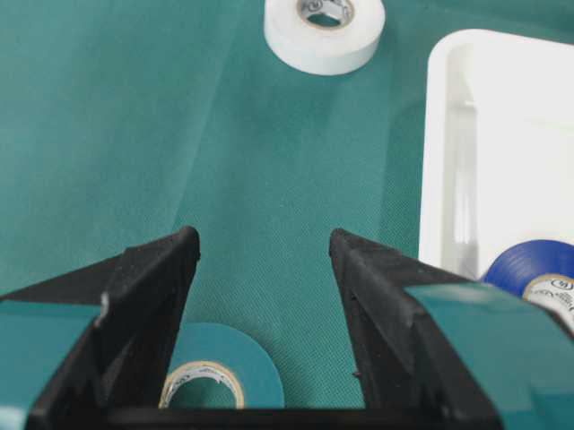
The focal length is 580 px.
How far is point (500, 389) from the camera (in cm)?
6.8
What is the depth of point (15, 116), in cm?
33.5
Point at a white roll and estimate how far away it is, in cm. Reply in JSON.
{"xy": [325, 30], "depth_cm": 34.9}
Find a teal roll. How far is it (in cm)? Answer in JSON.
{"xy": [229, 367], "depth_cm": 25.5}
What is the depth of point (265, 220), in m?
0.311
